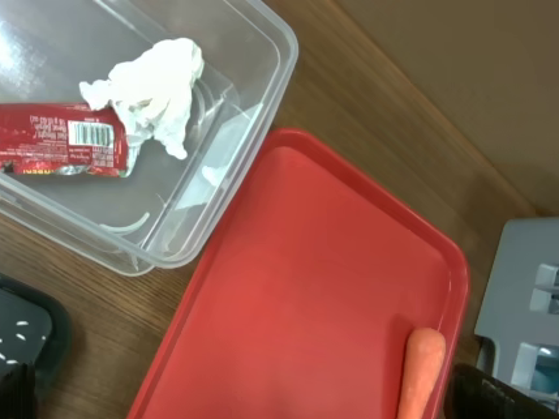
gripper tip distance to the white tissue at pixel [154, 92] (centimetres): 25.4
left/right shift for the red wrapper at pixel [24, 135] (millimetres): left: 143
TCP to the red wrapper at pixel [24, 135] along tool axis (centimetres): 20.4
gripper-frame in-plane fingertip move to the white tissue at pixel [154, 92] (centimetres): left: 6.4, then up: 3.2
